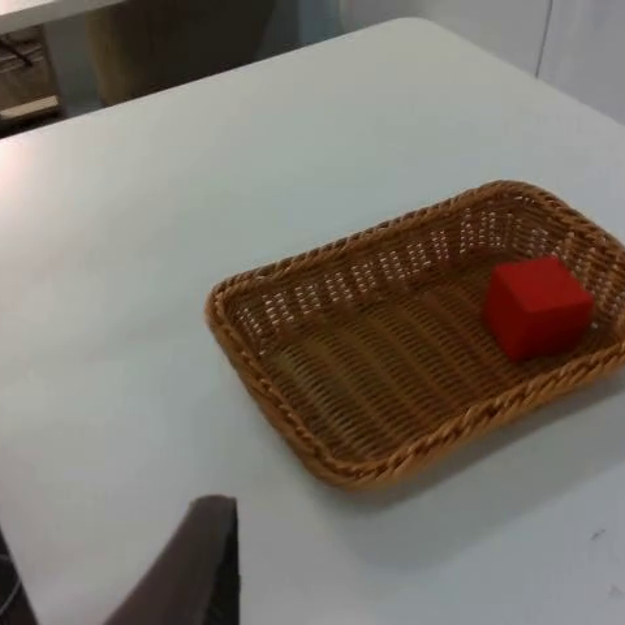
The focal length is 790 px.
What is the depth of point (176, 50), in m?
1.25
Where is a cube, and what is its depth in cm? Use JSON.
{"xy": [535, 306], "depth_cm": 52.8}
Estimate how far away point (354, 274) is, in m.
0.59
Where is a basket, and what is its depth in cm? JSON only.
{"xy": [223, 326], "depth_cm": 52.4}
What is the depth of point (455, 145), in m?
0.80
